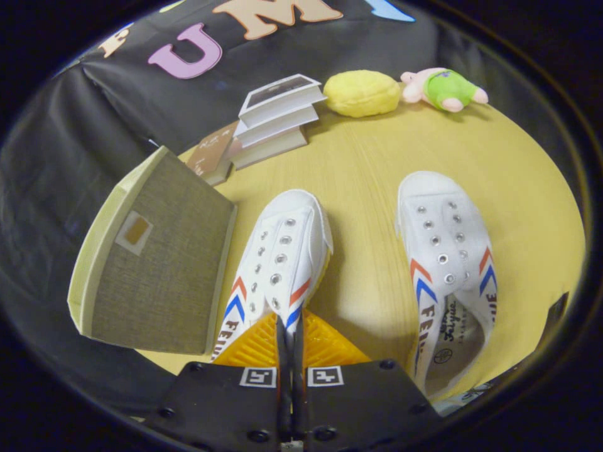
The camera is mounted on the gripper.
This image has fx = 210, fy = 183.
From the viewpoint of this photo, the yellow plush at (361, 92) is 29.2 cm away.
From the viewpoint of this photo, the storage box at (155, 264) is 17.9 cm away.
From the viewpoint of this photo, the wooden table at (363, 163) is 29.5 cm away.
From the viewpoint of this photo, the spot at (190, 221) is 24.2 cm away.
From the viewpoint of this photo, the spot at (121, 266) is 13.8 cm away.
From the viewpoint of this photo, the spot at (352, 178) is 28.7 cm away.
